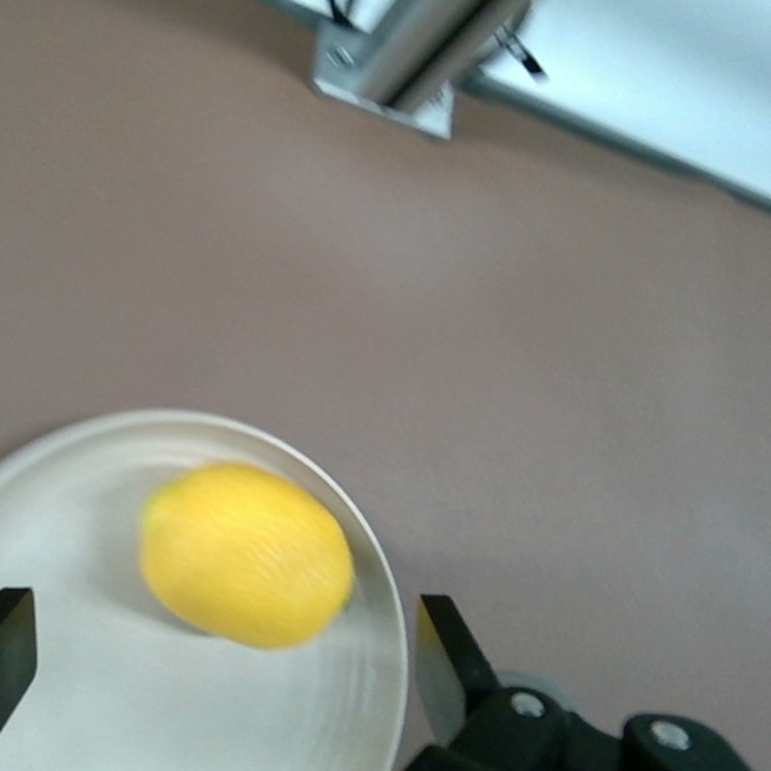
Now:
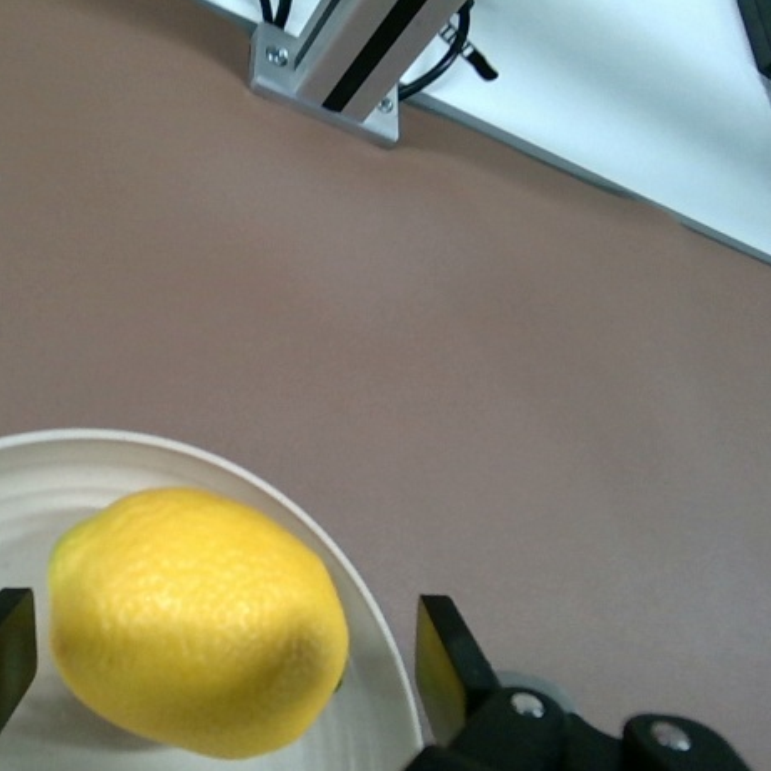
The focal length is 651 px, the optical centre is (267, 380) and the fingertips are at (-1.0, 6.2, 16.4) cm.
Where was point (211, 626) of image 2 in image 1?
[252, 568]
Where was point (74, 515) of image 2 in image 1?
[160, 471]
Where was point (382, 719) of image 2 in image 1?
[378, 631]
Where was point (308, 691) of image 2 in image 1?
[321, 615]
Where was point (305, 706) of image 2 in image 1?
[318, 623]
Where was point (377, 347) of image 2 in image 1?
[411, 332]
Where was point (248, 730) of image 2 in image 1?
[276, 633]
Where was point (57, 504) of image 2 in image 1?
[147, 461]
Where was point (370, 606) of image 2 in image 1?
[377, 551]
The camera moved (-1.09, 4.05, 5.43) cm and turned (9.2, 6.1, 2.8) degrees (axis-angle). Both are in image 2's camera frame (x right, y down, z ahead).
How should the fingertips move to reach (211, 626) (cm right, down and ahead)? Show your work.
Same point in image 1: (252, 568)
Lens distortion: small
With the camera's turn undone = (252, 568) rotated by (-9.2, -6.1, -2.8) degrees = (192, 692)
Shift in y = 692 - 626 = 66 px
Pixels from centre = 692 - 380 = 312 px
Depth = (focal length * move down - pixels from centre * move ahead) / shift = (651 * 4.05 - 312 * 5.43) / 66 = (2636.55 - 1694.16) / 66 = 942.39 / 66 = 14.3 cm
Right of the camera = (x - centre x) * depth / focal length = (211 - 267) * 14.3 / 651 = -1.2 cm
Down from the camera = (y - centre y) * depth / focal length = (626 - 380) * 14.3 / 651 = 5.4 cm
From the fingertips = (right, down, depth) - fingertips = (-1.2, 5.4, 14.3) - (-1.0, 6.2, 16.4) = (-0.2, -0.8, -2.1) cm
Between the fingers? yes
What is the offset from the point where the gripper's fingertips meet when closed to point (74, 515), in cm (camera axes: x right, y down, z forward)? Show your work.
Same point in image 1: (160, 471)
Lens distortion: small
With the camera's turn undone = (160, 471) rotated by (-9.2, -6.1, -2.8) degrees = (89, 592)
Shift in y = 592 - 515 = 77 px
Pixels from centre = 592 - 380 = 212 px
Depth = (focal length * move down - pixels from centre * move ahead) / shift = (651 * 4.05 - 212 * 5.43) / 77 = (2636.55 - 1151.16) / 77 = 1485.39 / 77 = 19.3 cm
Right of the camera = (x - centre x) * depth / focal length = (74 - 267) * 19.3 / 651 = -5.7 cm
Down from the camera = (y - centre y) * depth / focal length = (515 - 380) * 19.3 / 651 = 4.0 cm
From the fingertips = (right, down, depth) - fingertips = (-5.7, 4.0, 19.3) - (-1.0, 6.2, 16.4) = (-4.7, -2.2, 2.9) cm
Between the fingers? no
